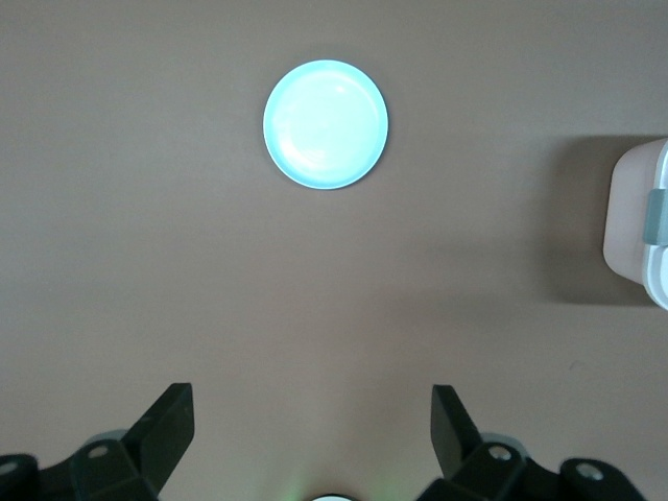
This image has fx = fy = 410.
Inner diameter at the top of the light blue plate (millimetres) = 169
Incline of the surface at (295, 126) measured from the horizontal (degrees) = 1
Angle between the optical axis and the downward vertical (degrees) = 9
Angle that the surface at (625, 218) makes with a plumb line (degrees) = 8
